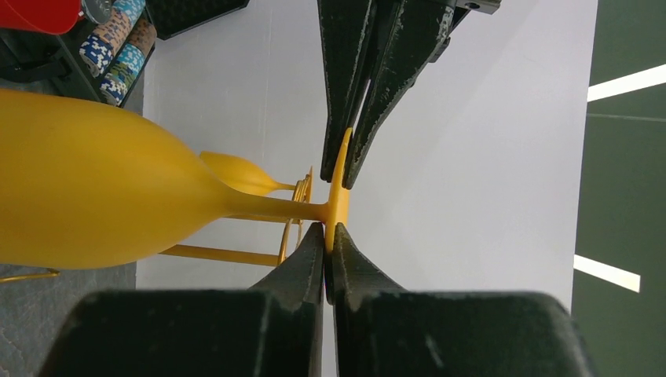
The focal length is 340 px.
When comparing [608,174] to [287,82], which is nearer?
[287,82]

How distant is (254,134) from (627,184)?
3.735 feet

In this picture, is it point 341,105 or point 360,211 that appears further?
point 360,211

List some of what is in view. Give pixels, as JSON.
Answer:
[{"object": "rack", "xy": [296, 199]}]

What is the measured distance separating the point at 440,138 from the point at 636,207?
0.81m

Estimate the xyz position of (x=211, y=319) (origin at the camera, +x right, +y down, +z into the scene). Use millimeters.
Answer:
(-11, 12, 32)

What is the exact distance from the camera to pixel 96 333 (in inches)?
1.24

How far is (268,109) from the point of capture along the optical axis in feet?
2.35

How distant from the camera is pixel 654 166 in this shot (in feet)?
3.33

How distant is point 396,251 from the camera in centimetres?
74.1

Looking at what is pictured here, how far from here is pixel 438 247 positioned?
0.75m

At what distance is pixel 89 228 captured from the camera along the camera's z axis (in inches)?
5.04

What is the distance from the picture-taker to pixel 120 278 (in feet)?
2.05

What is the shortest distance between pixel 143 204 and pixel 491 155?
752mm

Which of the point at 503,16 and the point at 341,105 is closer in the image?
the point at 341,105

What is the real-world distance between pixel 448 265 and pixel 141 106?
0.72 m

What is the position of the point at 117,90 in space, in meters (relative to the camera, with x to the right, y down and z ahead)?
(-0.297, -0.138, 0.468)

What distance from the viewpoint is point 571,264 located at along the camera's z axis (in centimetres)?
76.8
